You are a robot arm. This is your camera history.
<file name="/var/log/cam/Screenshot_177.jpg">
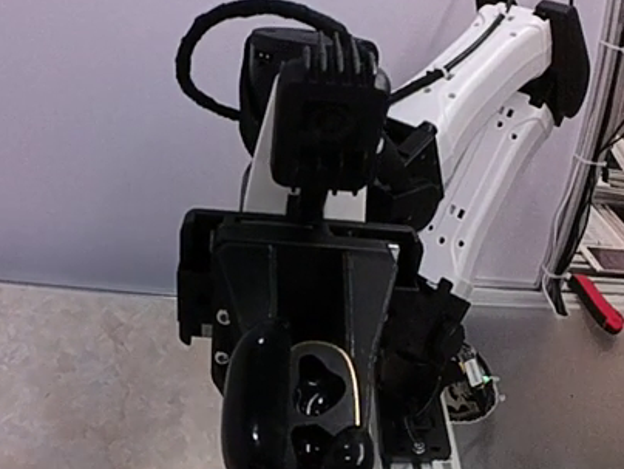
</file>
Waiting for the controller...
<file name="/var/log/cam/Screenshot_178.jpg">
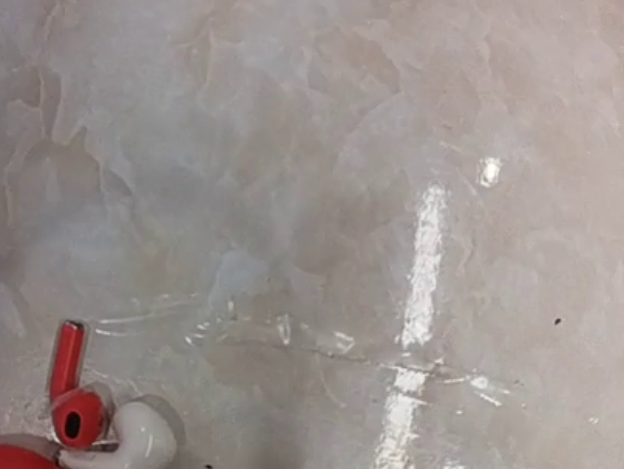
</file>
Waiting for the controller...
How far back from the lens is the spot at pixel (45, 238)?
About 13.7 cm
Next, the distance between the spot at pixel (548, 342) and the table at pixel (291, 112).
About 10.6 cm
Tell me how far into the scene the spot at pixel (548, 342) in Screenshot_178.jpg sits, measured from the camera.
About 15.8 cm
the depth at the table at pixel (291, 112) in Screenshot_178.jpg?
About 15.9 cm
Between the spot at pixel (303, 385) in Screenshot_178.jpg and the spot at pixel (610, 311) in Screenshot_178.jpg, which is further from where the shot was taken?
The spot at pixel (610, 311) in Screenshot_178.jpg
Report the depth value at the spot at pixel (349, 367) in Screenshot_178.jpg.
About 14.4 cm
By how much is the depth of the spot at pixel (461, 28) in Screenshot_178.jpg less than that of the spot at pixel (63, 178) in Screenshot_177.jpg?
49.3 cm
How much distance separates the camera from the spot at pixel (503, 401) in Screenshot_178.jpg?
About 15.1 cm
